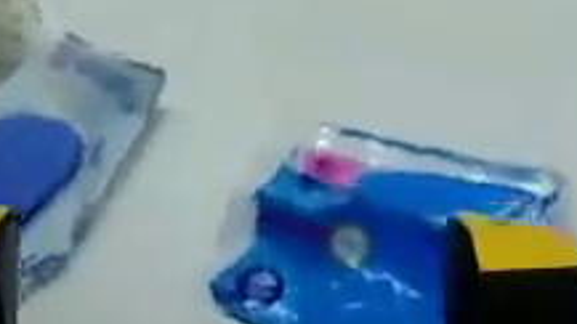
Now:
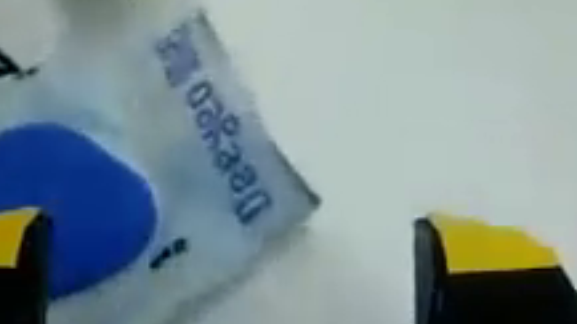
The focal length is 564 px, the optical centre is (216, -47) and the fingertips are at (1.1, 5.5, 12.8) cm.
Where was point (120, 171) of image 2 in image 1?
[57, 119]
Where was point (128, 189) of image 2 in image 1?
[65, 127]
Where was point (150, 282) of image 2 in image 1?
[87, 178]
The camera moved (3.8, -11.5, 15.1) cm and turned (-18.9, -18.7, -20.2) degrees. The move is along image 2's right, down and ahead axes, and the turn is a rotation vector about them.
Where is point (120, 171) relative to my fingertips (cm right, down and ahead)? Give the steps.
In image 1: (57, 119)
Lens distortion: significant, but it mostly cancels in the depth
Corrected for the turn = (57, 119) rotated by (18.9, 18.7, 20.2) degrees = (233, -101)
Disparity in y = -101 − 171 = -272 px
Pixels from centre = -101 − (-47) = -54 px
Depth = (focal length × move down − pixels from centre × move ahead) ÷ disparity = (564 × (-11.5) − (-54) × 15.1) ÷ (-272) = (-6486 − (-815.4)) ÷ (-272) = -5670.6 ÷ (-272) = 20.8 cm
Right of the camera ≈ -3.8 cm
Down from the camera ≈ 8.6 cm
Offset = (right, down, depth) − fingertips = (-3.8, 8.6, 20.8) − (1.1, 5.5, 12.8) = (-4.9, 3.1, 8.0) cm
Is that point where the fingertips would close? no
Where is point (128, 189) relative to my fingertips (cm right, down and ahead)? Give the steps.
In image 1: (65, 127)
Lens distortion: significant, but it mostly cancels in the depth
Corrected for the turn = (65, 127) rotated by (18.9, 18.7, 20.2) degrees = (237, -92)
Disparity in y = -92 − 189 = -281 px
Pixels from centre = -92 − (-47) = -45 px
Depth = (focal length × move down − pixels from centre × move ahead) ÷ disparity = (564 × (-11.5) − (-45) × 15.1) ÷ (-281) = (-6486 − (-679.5)) ÷ (-281) = -5806.5 ÷ (-281) = 20.7 cm
Right of the camera ≈ -3.5 cm
Down from the camera ≈ 9.4 cm
Offset = (right, down, depth) − fingertips = (-3.5, 9.4, 20.7) − (1.1, 5.5, 12.8) = (-4.6, 3.9, 7.9) cm
Is that point where the fingertips would close? no
